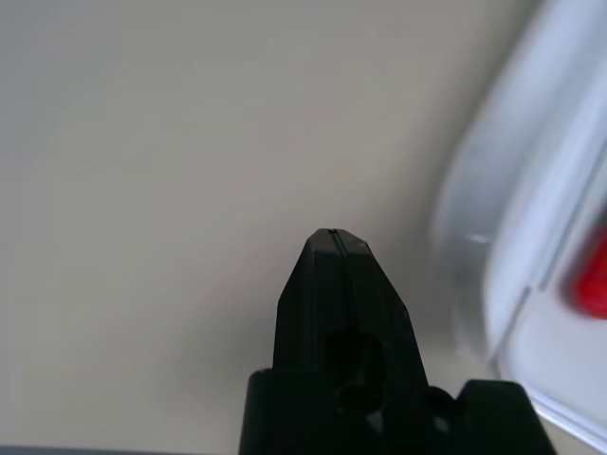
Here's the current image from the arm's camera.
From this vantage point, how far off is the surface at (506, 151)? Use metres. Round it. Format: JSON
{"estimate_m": 0.14}

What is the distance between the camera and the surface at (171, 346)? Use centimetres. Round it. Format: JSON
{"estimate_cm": 15}

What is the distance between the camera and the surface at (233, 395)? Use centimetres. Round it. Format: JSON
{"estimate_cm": 14}

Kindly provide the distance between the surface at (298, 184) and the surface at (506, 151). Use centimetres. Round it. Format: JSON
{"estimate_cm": 8}

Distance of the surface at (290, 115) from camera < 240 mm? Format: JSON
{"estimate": true}

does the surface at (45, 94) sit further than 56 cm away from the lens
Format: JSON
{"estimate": false}

